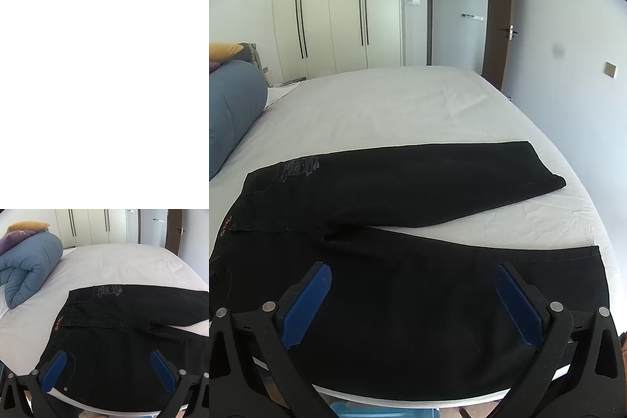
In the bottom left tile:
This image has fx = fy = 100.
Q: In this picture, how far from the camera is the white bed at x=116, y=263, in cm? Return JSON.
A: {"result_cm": 55.2}
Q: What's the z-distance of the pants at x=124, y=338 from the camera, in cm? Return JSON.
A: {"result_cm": 22.7}
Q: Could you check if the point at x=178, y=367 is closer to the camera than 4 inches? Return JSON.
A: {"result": false}
